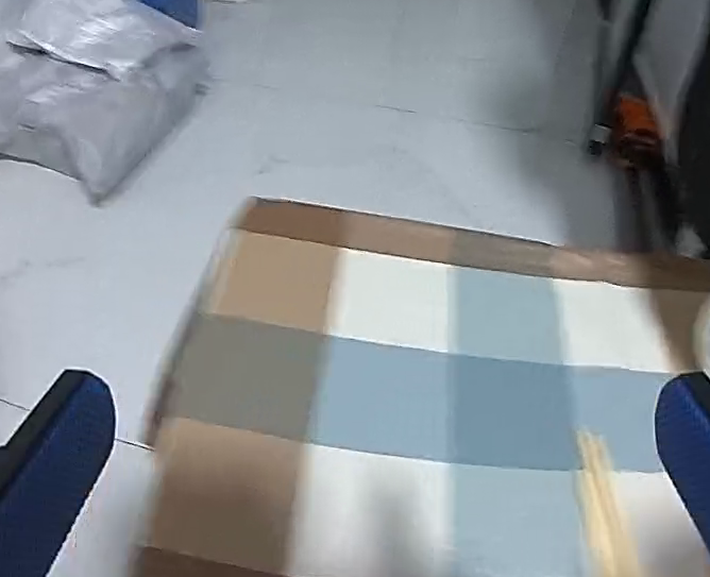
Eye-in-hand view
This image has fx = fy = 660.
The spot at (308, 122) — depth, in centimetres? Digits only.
108.1
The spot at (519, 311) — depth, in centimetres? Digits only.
33.5
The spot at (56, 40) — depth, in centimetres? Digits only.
93.7
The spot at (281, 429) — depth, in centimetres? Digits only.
27.5
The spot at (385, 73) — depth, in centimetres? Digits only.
121.3
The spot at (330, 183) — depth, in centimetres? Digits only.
98.1
